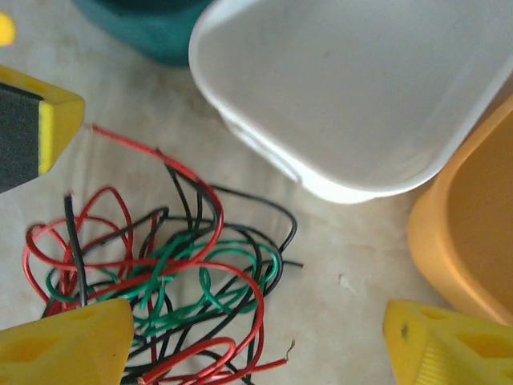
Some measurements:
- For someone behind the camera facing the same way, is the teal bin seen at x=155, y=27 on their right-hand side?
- no
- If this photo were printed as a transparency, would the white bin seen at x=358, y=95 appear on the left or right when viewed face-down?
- left
